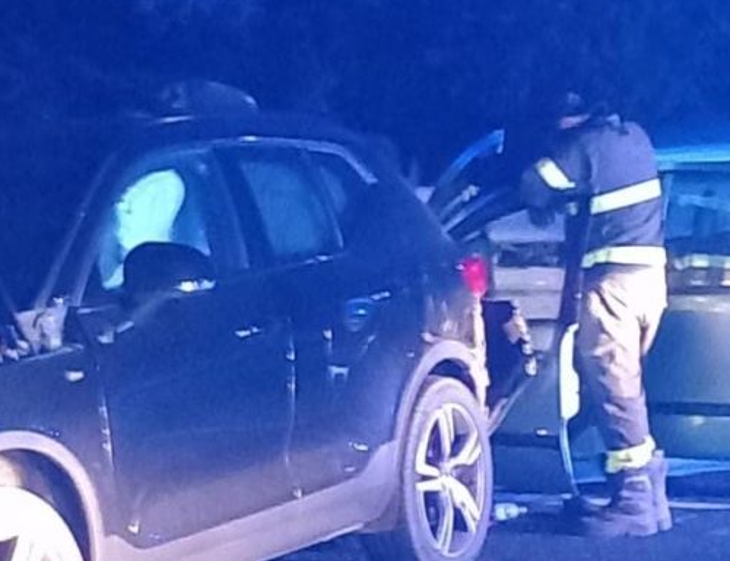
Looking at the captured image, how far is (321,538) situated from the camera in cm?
799

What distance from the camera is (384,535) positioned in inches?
334

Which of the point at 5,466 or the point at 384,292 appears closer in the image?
the point at 5,466

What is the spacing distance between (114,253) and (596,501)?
302cm

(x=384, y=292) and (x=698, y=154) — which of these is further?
(x=698, y=154)

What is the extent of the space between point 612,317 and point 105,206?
113 inches

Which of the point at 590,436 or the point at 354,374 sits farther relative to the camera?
the point at 590,436

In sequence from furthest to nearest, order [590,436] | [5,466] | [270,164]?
[590,436] → [270,164] → [5,466]

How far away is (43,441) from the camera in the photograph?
21.4ft

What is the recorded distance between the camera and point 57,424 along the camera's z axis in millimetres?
6599

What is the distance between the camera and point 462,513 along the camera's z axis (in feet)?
29.1

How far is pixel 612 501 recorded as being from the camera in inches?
370

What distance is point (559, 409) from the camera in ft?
31.0

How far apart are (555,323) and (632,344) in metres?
0.33

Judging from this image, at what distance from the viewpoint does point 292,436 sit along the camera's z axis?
768 cm

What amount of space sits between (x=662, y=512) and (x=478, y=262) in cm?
125

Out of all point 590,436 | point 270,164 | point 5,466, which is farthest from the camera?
point 590,436

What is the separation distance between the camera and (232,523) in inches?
290

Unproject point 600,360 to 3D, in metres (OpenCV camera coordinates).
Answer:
(0.92, 0.31, 9.36)

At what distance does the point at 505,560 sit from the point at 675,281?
1559mm

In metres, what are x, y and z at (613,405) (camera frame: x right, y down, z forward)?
(0.97, 0.49, 9.41)

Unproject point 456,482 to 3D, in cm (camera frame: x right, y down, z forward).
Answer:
(34, 74, 882)

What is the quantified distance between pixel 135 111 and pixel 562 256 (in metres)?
2.76
